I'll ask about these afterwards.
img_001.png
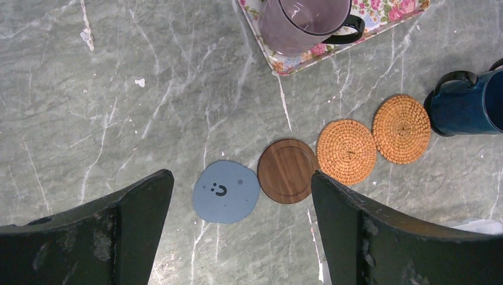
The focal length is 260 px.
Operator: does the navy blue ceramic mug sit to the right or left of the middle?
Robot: right
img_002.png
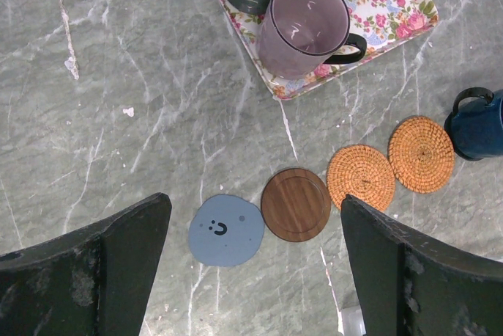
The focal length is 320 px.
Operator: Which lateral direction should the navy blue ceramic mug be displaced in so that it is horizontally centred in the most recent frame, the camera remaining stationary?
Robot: left
